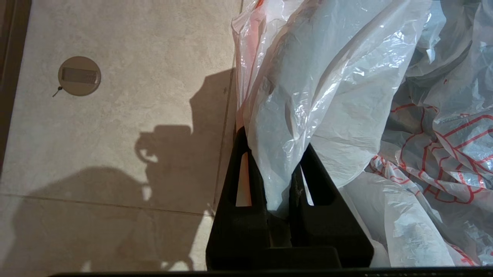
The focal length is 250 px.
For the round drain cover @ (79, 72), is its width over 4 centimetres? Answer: yes
